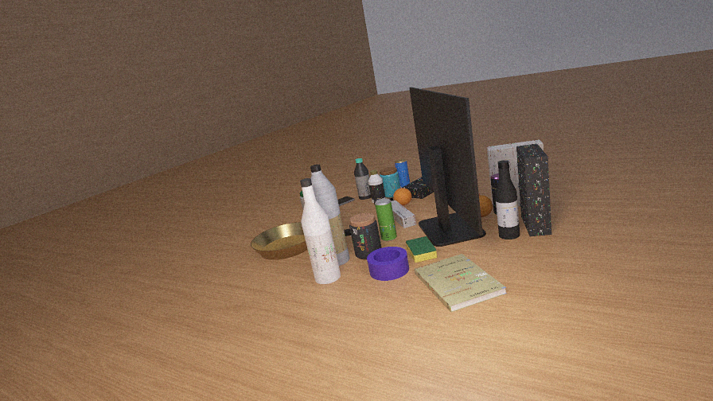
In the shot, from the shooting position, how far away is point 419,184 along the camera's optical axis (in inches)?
71.48

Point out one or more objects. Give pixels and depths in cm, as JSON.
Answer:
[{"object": "can", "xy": [386, 219], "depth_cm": 140.9}, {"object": "bottle", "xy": [318, 237], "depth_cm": 119.7}, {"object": "pan", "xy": [282, 241], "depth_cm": 160.1}, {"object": "book", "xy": [459, 282], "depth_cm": 108.3}]

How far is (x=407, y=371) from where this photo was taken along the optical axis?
848 mm

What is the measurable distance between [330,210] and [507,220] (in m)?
0.516

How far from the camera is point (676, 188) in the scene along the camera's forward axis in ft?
4.615

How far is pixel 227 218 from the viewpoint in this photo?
6.590 feet

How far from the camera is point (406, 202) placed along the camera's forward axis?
1710mm

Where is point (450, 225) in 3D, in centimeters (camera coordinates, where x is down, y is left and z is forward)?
(8.0, -30.0, 140.0)

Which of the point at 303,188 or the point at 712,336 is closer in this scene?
the point at 712,336

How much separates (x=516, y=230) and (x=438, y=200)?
25.2cm

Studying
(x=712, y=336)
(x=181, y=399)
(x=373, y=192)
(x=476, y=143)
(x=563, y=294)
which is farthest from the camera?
(x=476, y=143)

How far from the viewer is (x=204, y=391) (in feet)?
2.962

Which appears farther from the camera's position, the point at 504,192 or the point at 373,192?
the point at 373,192

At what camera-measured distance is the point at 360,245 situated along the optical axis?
1.321 meters

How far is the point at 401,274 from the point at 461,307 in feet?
0.746

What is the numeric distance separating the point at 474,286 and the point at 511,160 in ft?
1.897

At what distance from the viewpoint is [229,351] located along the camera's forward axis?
1.019m

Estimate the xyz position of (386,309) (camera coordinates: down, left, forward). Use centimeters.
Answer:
(26.6, -7.2, 106.1)
